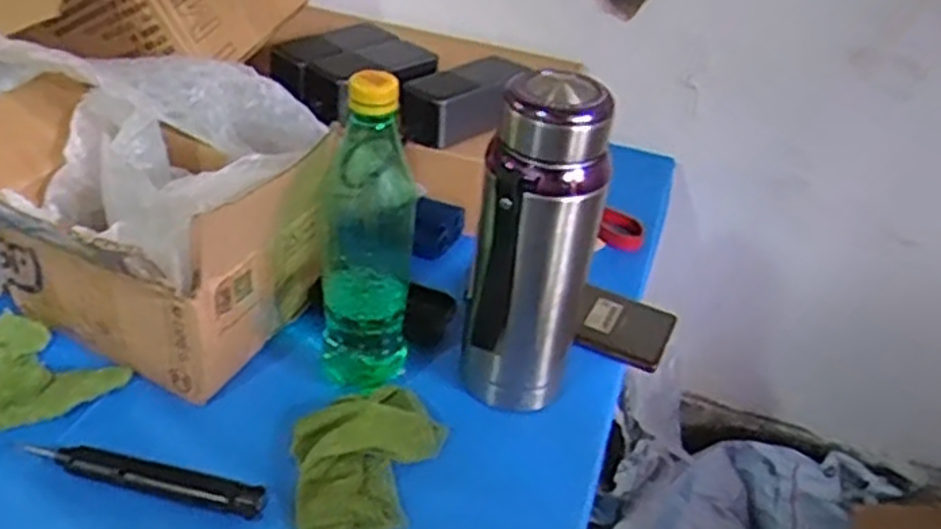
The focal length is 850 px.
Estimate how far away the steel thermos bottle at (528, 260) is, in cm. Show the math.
Opposite edges: (559, 70), (515, 411)
Actual span ≈ 22.9 cm
Span in the image = sqrt((559 - 515)^2 + (411 - 70)^2) = 344 px
Distance from the camera = focal length * actual span / span in the image = 850 * 22.9 / 344 = 56.6 cm
